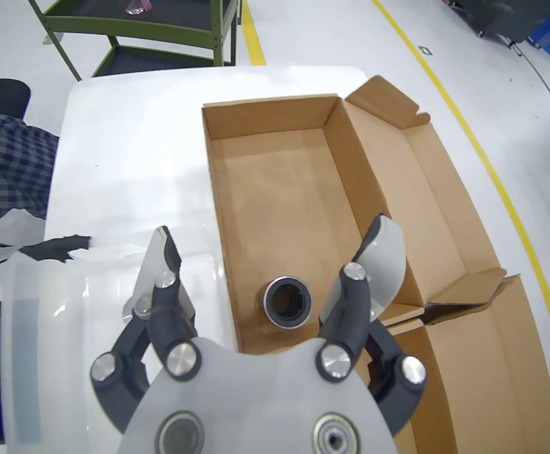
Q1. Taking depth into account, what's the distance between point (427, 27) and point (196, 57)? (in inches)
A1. My estimate is 88.7 inches.

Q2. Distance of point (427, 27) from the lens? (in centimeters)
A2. Approximately 171.4 centimeters.

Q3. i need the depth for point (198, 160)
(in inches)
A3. Around 12.9 inches.

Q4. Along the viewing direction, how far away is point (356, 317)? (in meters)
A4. I'd say 0.072 meters.

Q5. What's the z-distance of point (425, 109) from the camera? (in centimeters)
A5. It's about 127.9 centimeters away.

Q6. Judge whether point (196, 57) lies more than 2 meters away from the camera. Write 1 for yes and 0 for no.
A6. 0

